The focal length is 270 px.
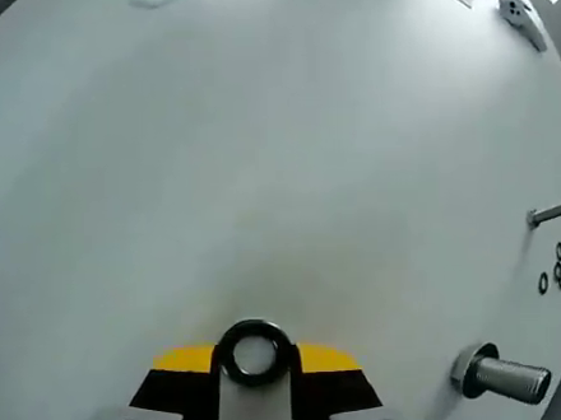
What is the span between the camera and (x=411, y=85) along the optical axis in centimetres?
17.2

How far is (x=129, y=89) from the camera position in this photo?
5.98 inches

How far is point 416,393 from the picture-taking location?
0.378ft

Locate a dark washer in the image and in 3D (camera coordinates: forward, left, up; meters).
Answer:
[254,353], at (0.118, 0.011, -0.070)

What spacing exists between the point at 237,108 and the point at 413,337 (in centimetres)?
16.7

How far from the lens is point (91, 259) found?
12.1 centimetres

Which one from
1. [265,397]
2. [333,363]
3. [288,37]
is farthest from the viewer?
[288,37]

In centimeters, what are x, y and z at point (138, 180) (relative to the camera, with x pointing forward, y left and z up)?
(13.5, 7.9, 1.8)

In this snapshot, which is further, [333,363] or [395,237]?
[395,237]

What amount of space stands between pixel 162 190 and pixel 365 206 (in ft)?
0.360

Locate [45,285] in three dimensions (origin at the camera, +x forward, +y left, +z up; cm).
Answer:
(11.2, 14.2, -4.5)

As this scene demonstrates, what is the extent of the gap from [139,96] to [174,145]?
0.172 feet

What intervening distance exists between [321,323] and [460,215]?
0.113 m

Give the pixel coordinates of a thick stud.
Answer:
(500, 373)

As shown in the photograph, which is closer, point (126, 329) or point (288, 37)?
point (126, 329)

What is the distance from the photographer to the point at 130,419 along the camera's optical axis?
0.046 metres

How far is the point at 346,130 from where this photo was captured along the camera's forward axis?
154 millimetres

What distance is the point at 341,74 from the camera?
0.167 m

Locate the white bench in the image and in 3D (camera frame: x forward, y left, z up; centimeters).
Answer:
[209, 145], at (14.4, 3.9, 3.6)

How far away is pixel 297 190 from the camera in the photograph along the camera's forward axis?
0.141 m

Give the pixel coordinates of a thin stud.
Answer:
(556,211)
